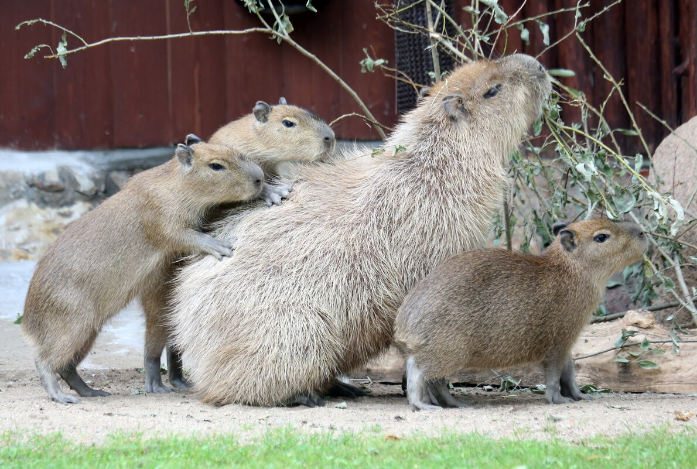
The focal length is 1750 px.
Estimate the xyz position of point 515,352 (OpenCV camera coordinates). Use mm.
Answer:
(840, 594, 8812)

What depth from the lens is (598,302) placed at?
365 inches

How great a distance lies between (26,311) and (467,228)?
8.09 feet

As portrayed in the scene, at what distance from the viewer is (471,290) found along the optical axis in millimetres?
8703

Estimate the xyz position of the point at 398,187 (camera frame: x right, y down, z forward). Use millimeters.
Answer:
(275, -261, 9609)

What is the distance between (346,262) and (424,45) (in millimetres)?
7311

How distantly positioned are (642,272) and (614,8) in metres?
5.41

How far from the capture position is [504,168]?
393 inches

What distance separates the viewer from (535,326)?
881 centimetres

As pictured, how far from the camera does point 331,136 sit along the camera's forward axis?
11.1 metres

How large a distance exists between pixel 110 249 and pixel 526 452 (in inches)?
144

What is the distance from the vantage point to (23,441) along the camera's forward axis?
6992 millimetres

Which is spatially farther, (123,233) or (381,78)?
(381,78)

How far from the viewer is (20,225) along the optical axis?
15.9 meters

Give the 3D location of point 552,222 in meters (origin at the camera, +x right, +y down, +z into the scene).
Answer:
(1.48, -0.09, 12.73)

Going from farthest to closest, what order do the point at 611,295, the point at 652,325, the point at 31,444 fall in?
the point at 611,295 > the point at 652,325 > the point at 31,444

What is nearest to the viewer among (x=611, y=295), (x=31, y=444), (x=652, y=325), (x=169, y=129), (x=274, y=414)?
(x=31, y=444)

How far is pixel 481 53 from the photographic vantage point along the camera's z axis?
447 inches

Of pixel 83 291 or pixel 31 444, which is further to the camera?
pixel 83 291

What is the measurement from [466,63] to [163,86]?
6.81 metres

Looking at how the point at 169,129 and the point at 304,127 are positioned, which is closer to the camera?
the point at 304,127

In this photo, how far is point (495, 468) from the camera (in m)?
5.97

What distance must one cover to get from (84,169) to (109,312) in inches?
276
